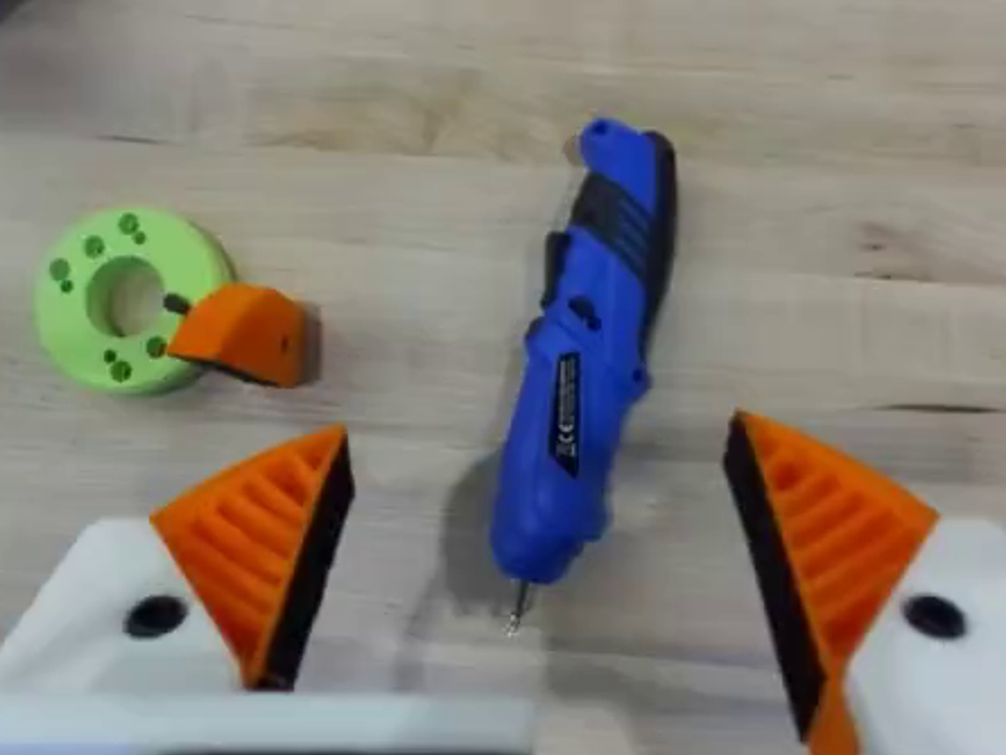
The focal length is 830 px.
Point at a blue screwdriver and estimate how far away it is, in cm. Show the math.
Pixel: (609, 258)
Endpoints: (541, 585), (634, 128)
Size in pixels = sqrt((634 - 541)**2 + (585 - 128)**2) = 466 px
Real size ~ 20.1 cm
Distance from the camera = focal length * real size / size in pixels = 830 * 20.1 / 466 = 35.8 cm
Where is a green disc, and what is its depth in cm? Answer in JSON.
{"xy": [120, 240], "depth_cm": 38.4}
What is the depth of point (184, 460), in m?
0.391
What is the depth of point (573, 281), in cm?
35.4
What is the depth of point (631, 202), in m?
0.357
